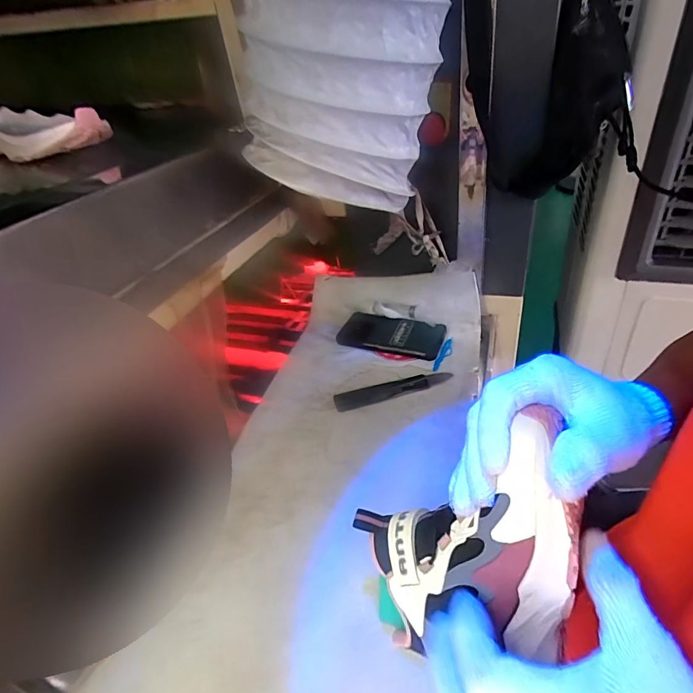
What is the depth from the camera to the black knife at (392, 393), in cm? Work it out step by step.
Edges: (333, 403), (452, 375)
True size parallel to the image plane: about 16.9 cm
Apparent size = sqrt((452 - 333)^2 + (403 - 375)^2) = 122 px
Focal length: about 430 px
Distance from the camera = focal length * true size / apparent size = 430 * 16.9 / 122 = 59.6 cm
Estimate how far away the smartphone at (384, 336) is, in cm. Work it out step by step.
Edges: (342, 326), (443, 344)
True size parallel to the image plane: about 16.2 cm
Apparent size = sqrt((443 - 342)^2 + (344 - 326)^2) = 103 px
Distance from the camera = focal length * true size / apparent size = 430 * 16.2 / 103 = 67.6 cm
